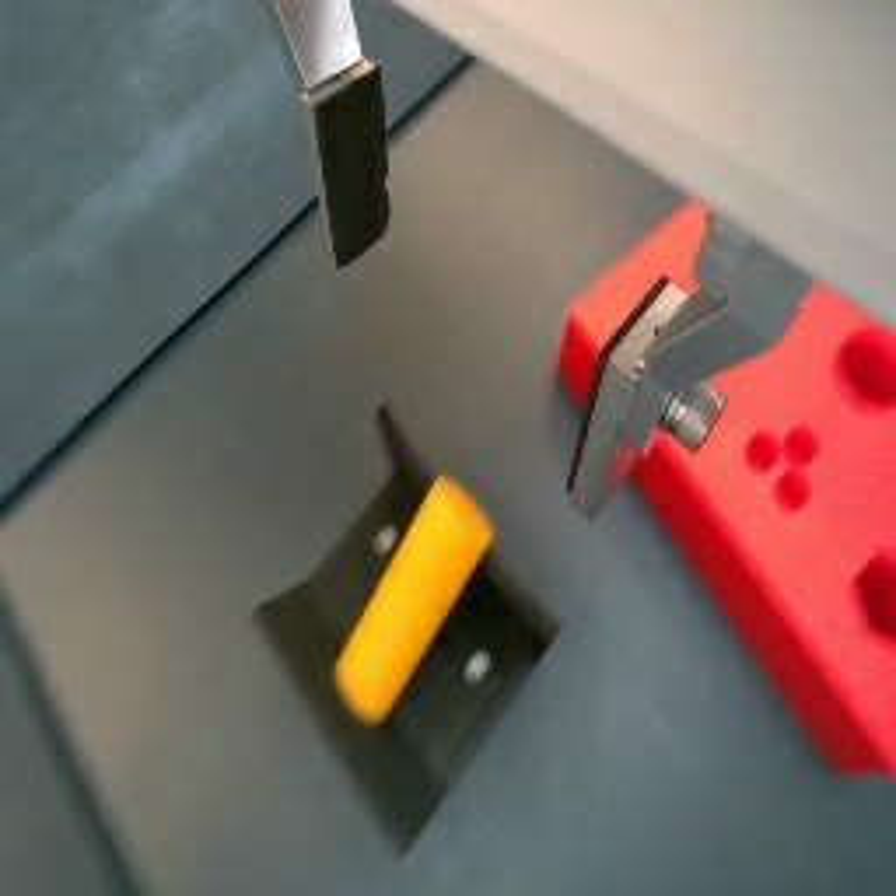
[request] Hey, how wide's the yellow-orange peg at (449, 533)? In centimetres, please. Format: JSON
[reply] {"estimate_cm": 3.3}
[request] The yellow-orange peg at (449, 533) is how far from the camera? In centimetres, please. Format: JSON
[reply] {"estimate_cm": 25.1}
